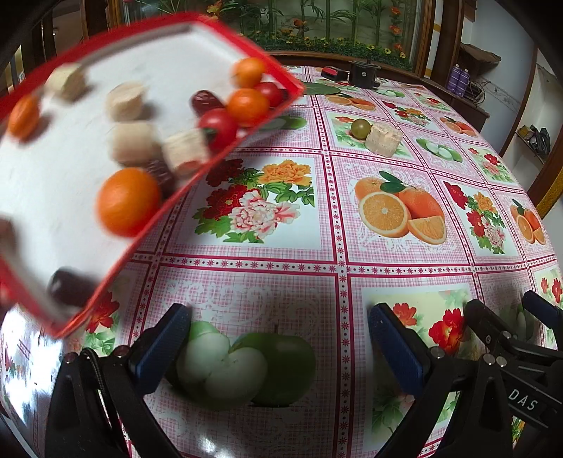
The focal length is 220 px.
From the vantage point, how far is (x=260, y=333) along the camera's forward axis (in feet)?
0.348

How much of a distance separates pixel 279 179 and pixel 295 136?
0.073 metres

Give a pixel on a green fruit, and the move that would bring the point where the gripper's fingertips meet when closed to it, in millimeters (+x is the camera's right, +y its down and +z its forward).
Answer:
[361, 129], offset (90, -158, 68)

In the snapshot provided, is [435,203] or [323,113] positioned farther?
[323,113]

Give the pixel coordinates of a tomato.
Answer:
(218,129)

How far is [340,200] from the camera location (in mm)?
158

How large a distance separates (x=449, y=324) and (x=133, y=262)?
0.221 metres

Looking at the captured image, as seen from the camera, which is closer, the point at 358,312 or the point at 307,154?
the point at 358,312

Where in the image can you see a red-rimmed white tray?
(169,63)

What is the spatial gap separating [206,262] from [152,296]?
0.138ft

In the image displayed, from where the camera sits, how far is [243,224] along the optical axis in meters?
0.145

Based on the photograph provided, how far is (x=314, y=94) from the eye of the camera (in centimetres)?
29.6

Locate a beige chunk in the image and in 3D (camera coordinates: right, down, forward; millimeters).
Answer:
(383, 138), at (105, -105, 181)

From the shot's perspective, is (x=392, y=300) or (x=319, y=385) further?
(x=392, y=300)

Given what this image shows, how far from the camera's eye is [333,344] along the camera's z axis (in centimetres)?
10.2

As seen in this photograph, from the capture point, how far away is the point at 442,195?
0.168 metres

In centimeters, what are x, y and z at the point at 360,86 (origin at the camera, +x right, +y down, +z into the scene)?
(17.8, -34.1, 35.7)

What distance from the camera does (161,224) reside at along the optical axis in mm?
146

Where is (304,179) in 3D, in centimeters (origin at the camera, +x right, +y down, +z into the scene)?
(2.1, -5.1, 17.0)

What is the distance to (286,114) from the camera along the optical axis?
0.242 m

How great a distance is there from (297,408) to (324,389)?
0.057 ft
